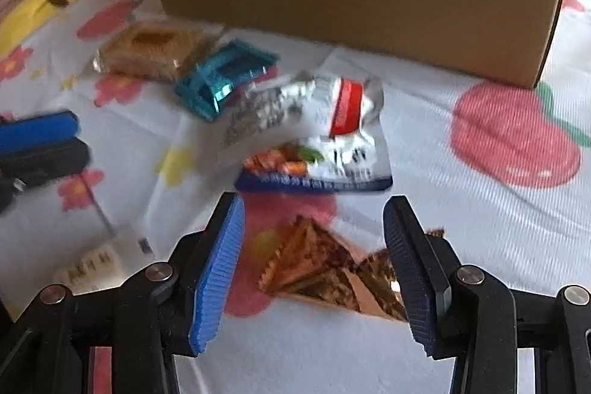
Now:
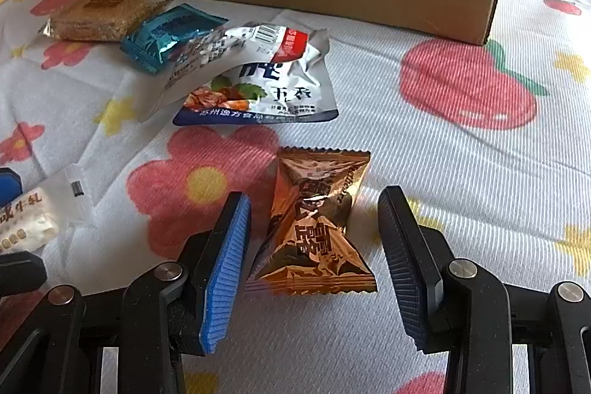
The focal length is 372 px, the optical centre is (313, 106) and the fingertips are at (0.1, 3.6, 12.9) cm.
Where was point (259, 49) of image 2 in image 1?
[317, 116]
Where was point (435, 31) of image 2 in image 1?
[487, 74]
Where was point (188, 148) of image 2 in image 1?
[251, 212]
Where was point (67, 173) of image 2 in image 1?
[134, 228]
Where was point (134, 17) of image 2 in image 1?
[186, 56]
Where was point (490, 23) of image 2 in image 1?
[541, 67]
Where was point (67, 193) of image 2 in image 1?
[136, 250]
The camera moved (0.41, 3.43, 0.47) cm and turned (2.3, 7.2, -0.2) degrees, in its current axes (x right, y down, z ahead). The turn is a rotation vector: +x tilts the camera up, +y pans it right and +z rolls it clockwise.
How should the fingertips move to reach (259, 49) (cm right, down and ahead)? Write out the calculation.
In image 1: (317, 116)
Lens distortion: small
With the camera's turn undone = (317, 116) rotated by (-2.3, -7.2, 0.2) degrees = (270, 131)
Parallax in y = 131 − 49 = 82 px
Pixels from centre = 131 − 106 = 25 px
Depth = (focal length × move down − pixels from centre × move ahead) / parallax = (372 × 3.43 − 25 × 0.47) / 82 = (1275.96 − 11.75) / 82 = 1264.21 / 82 = 15.4 cm
Right of the camera = (x − centre x) × depth / focal length = (259 − 313) × 15.4 / 372 = -2.2 cm
Down from the camera = (y − centre y) × depth / focal length = (49 − 106) × 15.4 / 372 = -2.4 cm
Offset = (right, down, depth) − fingertips = (-2.2, -2.4, 15.4) − (0.1, 3.6, 12.9) = (-2.3, -6.0, 2.5) cm
Would closing now pinch that exact spot? no
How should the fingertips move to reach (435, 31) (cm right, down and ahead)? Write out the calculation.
In image 1: (487, 74)
Lens distortion: large, but it has little effect on this depth
With the camera's turn undone = (487, 74) rotated by (-2.3, -7.2, 0.2) degrees = (433, 91)
Parallax in y = 91 − 31 = 60 px
Pixels from centre = 91 − 106 = -15 px
Depth = (focal length × move down − pixels from centre × move ahead) / parallax = (372 × 3.43 − (-15) × 0.47) / 60 = (1275.96 − (-7.05)) / 60 = 1283.01 / 60 = 21.4 cm
Right of the camera ≈ 7.4 cm
Down from the camera ≈ -4.6 cm
Offset = (right, down, depth) − fingertips = (7.4, -4.6, 21.4) − (0.1, 3.6, 12.9) = (7.3, -8.2, 8.5) cm
Would closing now pinch that exact spot? no
